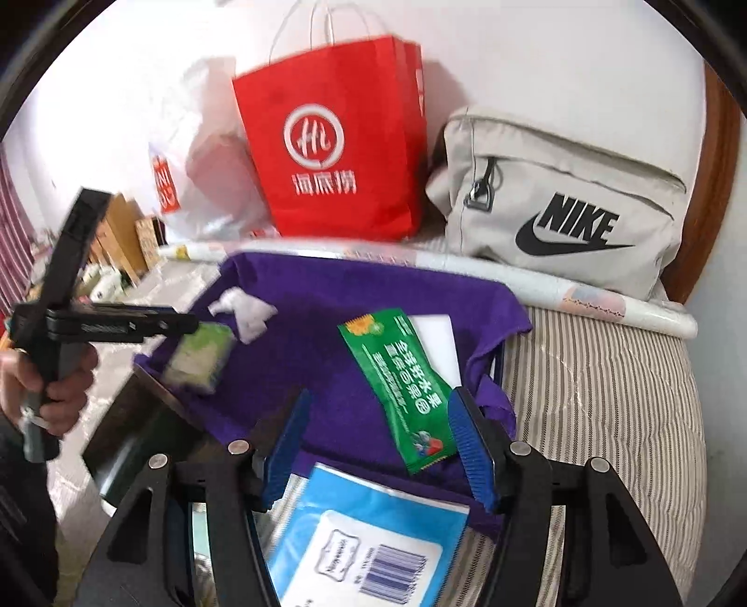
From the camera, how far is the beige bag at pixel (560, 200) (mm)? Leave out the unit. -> 235
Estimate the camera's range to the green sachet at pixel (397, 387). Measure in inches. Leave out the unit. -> 7.7
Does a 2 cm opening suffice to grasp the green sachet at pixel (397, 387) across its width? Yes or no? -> no
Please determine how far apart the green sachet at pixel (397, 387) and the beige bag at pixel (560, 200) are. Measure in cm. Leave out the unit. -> 24.5
